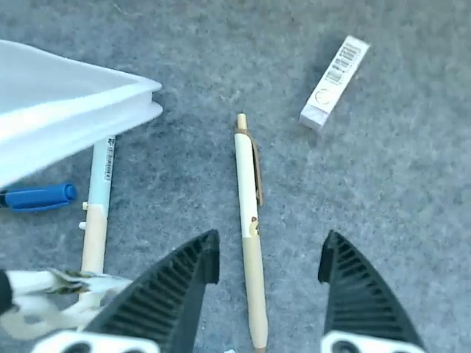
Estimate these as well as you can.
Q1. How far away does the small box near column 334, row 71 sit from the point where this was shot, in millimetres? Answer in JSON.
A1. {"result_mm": 198}

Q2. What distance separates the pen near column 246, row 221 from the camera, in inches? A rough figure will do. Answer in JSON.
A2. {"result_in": 8}

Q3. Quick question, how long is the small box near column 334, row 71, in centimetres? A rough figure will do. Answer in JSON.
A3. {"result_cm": 6}

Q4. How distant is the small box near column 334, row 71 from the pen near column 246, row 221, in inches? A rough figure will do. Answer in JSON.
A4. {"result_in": 4}

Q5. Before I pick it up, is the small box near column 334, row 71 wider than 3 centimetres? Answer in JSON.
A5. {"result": false}

